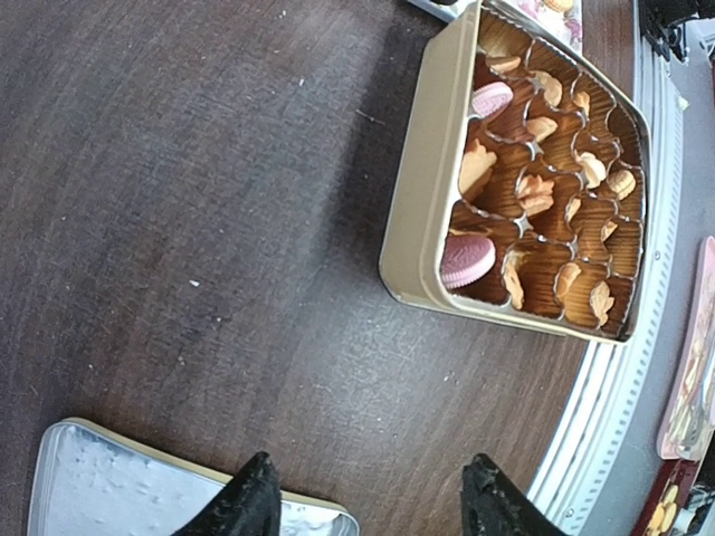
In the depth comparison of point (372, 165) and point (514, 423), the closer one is point (372, 165).
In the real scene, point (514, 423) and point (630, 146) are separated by 22.9 cm, point to point.
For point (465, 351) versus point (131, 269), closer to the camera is point (131, 269).
